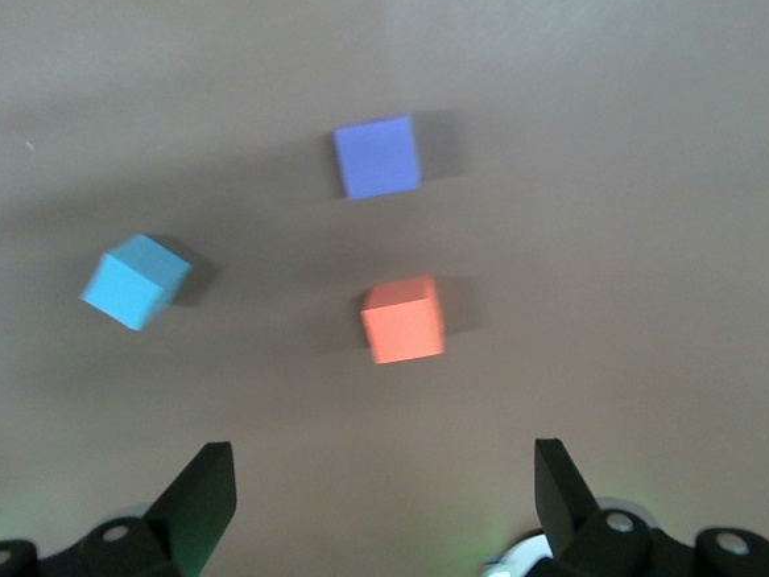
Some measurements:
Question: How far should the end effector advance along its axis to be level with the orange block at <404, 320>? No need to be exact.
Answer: 13 inches

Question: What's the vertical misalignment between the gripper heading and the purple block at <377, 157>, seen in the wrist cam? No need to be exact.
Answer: 5 inches up

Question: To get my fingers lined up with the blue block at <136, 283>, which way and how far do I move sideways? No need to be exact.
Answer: 10 inches left

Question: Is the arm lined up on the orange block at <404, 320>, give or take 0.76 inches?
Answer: no

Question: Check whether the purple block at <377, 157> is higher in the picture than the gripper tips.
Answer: yes

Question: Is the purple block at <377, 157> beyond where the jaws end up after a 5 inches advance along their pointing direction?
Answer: yes

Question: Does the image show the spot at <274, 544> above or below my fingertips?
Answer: below

